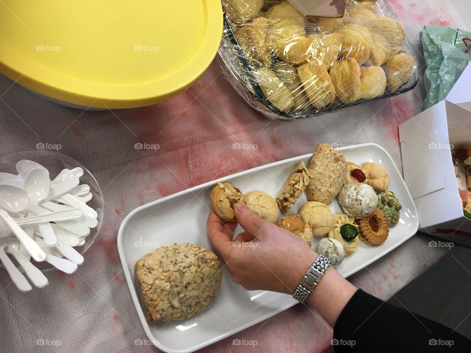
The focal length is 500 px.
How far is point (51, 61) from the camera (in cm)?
50.4
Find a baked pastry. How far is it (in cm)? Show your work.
Location: (178, 281)
Endpoints: (143, 297), (220, 262)
Size in pixels = √((220 − 143)² + (297 − 262)²) = 85 px
Actual size ≈ 10.3 cm
Depth = focal length × actual size ÷ size in pixels = 500 × 10.3 ÷ 85 = 60.6 cm
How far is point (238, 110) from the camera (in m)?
0.746
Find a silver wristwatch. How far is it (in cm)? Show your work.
Location: (311, 279)
Endpoints: (297, 300), (325, 257)
Size in pixels = √((325 − 297)² + (300 − 257)²) = 51 px
Actual size ≈ 6.3 cm
Depth = focal length × actual size ÷ size in pixels = 500 × 6.3 ÷ 51 = 61.8 cm
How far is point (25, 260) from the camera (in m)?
0.507
